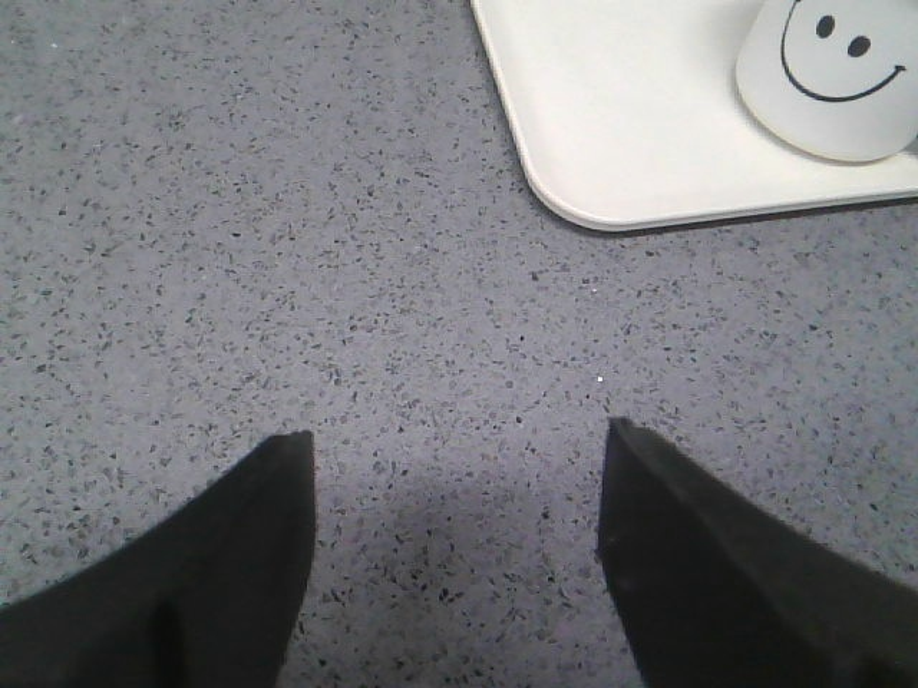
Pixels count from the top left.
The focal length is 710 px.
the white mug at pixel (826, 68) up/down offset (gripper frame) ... up: 6 cm
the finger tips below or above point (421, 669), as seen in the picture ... above
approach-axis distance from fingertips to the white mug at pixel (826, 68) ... 20 cm
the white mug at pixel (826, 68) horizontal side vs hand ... right
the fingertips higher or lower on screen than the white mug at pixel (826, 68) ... lower
